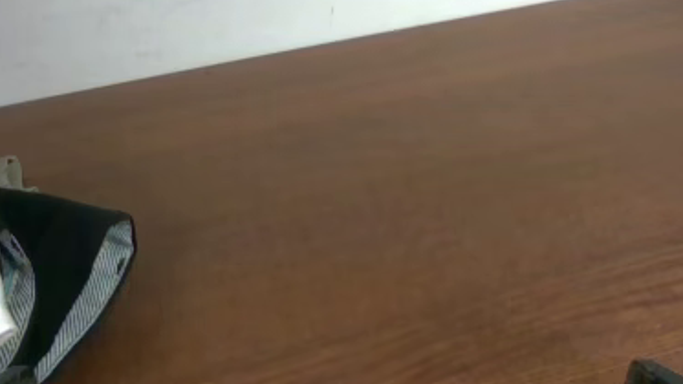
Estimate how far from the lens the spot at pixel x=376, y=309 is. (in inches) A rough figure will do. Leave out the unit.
13
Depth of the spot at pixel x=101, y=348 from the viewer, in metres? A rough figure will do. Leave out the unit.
0.32
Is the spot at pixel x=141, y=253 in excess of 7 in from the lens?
Yep
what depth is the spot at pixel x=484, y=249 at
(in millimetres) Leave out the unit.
353
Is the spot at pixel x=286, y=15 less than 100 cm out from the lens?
Yep
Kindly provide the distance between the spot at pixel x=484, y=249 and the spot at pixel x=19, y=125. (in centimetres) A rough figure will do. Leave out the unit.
43
